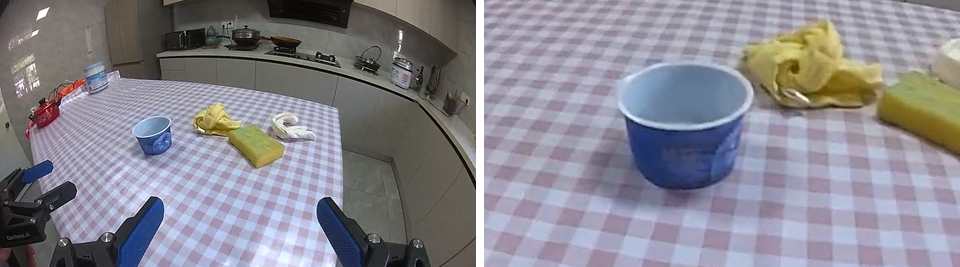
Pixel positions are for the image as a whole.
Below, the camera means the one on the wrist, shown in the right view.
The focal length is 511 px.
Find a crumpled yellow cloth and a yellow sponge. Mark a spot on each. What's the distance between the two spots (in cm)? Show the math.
Crumpled yellow cloth: pixel (809, 66), depth ≈ 39.3 cm
Yellow sponge: pixel (944, 119), depth ≈ 37.1 cm
Gap in the image plane ≈ 11.2 cm
Depth gap = 39.3 - 37.1 = 2.2 cm
Straight-line distance = sqrt(gap in the image plane^2 + depth gap^2) = sqrt(11.2^2 + 2.2^2) = 11.4 cm
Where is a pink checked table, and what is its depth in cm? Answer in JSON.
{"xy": [495, 236], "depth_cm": 28.1}
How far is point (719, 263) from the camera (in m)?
0.278
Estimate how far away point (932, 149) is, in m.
0.375
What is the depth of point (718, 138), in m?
0.302
